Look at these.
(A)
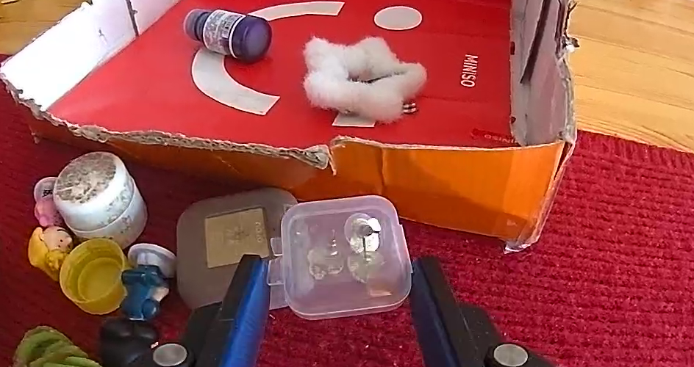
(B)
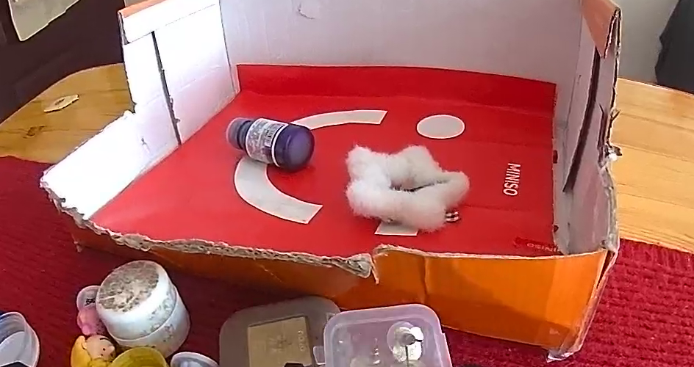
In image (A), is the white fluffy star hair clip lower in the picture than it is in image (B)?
no

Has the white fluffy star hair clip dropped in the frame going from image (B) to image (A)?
no

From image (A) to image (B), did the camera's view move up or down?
up

